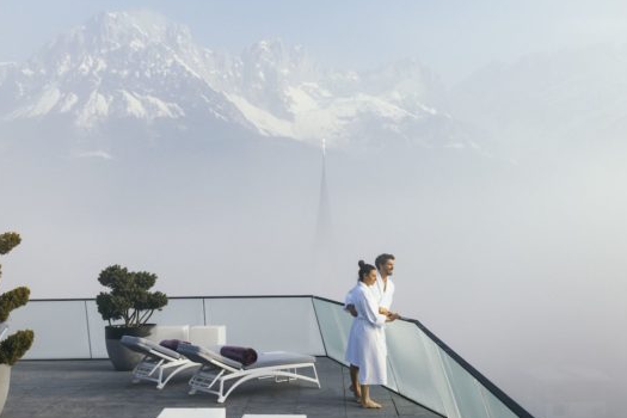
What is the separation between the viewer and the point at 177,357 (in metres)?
10.2

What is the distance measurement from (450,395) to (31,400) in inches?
186

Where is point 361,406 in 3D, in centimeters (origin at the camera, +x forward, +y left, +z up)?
(878, -48, -197)

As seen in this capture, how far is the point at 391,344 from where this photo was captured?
9509mm

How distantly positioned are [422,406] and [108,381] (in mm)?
4142

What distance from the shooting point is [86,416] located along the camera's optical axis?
27.8 feet

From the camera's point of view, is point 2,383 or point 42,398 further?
point 42,398

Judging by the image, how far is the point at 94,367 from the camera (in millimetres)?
12414

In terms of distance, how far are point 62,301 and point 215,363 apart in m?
5.25

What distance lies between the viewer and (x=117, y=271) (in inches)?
473

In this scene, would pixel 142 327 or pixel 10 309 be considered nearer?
pixel 10 309

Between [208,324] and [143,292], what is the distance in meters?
2.13

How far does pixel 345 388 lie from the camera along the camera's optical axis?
32.4 ft

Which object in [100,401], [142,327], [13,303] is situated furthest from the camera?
[142,327]

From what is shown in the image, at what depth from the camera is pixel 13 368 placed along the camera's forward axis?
1228 cm

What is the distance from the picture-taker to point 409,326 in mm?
8844

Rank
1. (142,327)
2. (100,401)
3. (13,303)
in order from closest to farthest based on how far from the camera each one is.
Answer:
(13,303)
(100,401)
(142,327)

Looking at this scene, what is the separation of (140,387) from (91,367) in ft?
8.20

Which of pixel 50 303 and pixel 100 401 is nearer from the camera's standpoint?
pixel 100 401

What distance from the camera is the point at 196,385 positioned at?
946cm

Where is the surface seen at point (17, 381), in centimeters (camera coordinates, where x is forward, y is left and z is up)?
(1095, 364, -212)

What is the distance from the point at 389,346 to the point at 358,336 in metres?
0.94

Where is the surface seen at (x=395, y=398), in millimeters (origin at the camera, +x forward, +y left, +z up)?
(9291, -871, -2000)
